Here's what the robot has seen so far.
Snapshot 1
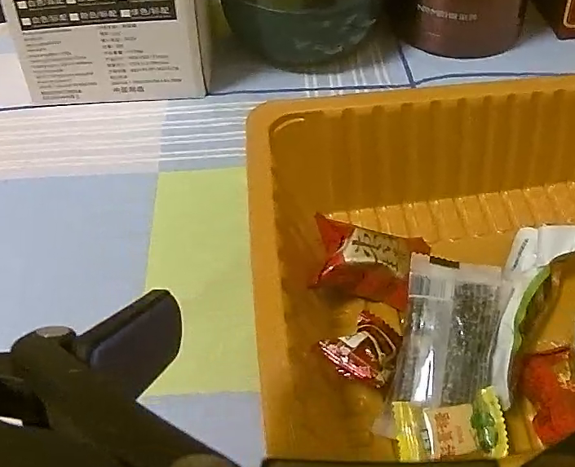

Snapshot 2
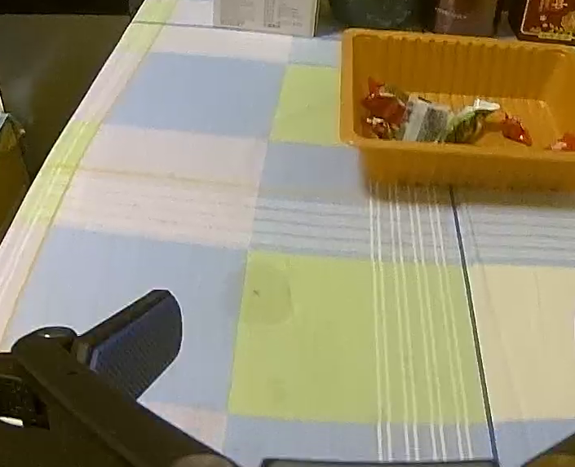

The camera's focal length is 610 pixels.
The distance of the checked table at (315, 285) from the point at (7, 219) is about 34.0 in.
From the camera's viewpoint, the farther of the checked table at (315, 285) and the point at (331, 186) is the point at (331, 186).
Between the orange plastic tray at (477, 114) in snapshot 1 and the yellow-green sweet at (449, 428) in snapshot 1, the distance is 6.6 in.
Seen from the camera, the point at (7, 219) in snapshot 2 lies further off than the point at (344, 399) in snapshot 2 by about 28.1 in.
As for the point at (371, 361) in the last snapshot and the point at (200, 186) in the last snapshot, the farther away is the point at (200, 186) in the last snapshot.
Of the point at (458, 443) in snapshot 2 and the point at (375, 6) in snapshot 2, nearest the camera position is the point at (458, 443) in snapshot 2.
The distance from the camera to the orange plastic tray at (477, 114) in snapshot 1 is 12.3 in.
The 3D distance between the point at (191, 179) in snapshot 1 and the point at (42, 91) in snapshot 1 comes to 5.5 in.
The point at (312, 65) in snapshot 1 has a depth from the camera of 16.9 in.
